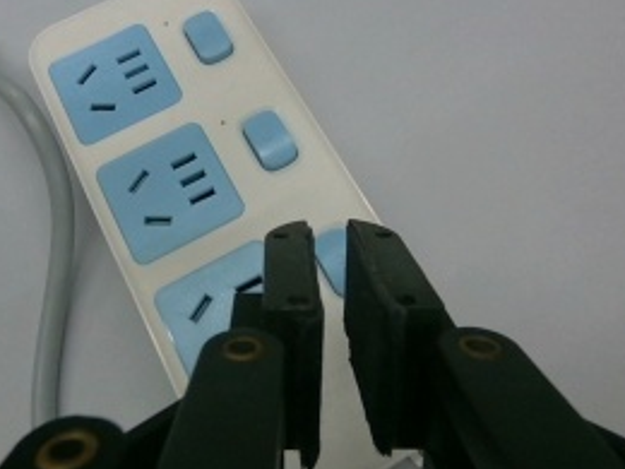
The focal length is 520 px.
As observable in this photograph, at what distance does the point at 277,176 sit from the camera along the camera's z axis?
151mm

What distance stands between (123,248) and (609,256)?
0.15m

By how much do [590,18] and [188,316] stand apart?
19.0 cm

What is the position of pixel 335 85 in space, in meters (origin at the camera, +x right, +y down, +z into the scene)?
(0.008, -0.056, 0.195)

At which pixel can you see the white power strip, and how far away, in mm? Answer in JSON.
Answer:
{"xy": [195, 167], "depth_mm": 151}

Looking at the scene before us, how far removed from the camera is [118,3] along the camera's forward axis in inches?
6.67

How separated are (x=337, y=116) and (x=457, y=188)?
50 millimetres

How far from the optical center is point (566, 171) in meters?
0.19

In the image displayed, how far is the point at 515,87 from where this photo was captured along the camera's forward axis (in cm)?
19.6

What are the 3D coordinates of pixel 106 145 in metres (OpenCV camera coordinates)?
(-0.062, -0.027, 0.153)

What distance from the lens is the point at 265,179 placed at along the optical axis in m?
0.15

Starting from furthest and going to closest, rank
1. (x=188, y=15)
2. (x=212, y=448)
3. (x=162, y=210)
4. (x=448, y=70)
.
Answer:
1. (x=448, y=70)
2. (x=188, y=15)
3. (x=162, y=210)
4. (x=212, y=448)

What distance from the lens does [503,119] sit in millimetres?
192

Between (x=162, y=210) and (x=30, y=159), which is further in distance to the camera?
(x=30, y=159)

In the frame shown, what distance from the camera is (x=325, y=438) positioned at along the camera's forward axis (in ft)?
0.42

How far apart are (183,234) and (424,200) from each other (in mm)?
84

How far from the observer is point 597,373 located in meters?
0.17

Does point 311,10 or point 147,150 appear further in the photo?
point 311,10
